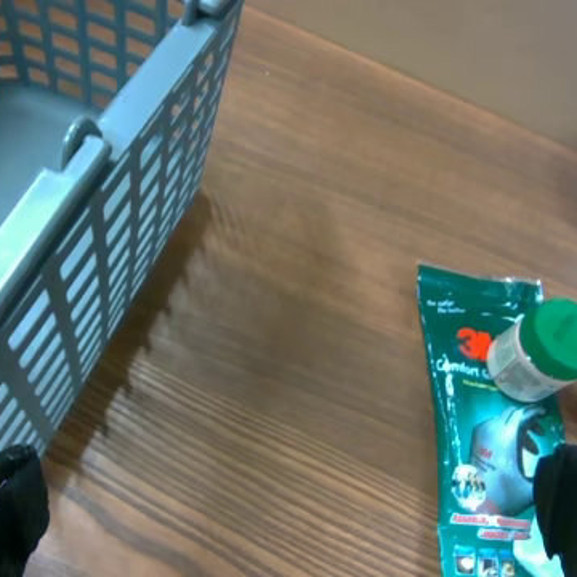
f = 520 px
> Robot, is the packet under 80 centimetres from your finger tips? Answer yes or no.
Yes
